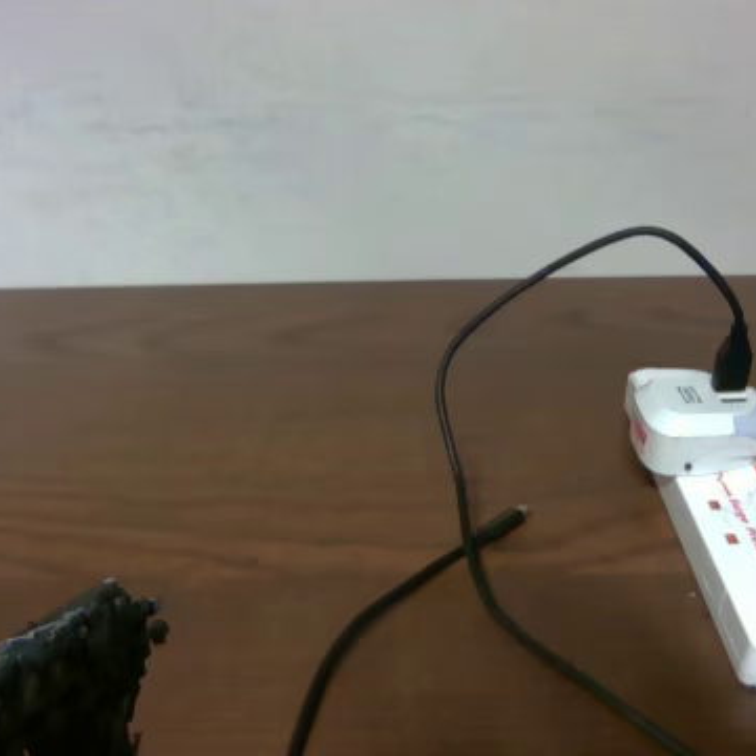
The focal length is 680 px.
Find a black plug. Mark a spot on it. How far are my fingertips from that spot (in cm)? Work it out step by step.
Where the fingertips would meet: pixel (451, 625), depth ≈ 9.5 cm
Black plug: pixel (733, 364), depth ≈ 33.8 cm
Forward = object depth − fingertip depth = 33.8 − 9.5 = 24.3 cm
Right of the fingertips ≈ 14.0 cm
Down from the fingertips ≈ -4.0 cm
Straight-line distance = √(forward² + right² + down²) = √(24.3² + 14.0² + (-4.0)²) = 28.3 cm
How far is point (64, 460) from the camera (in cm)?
39.6
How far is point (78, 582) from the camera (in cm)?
31.7
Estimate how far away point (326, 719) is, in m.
0.258
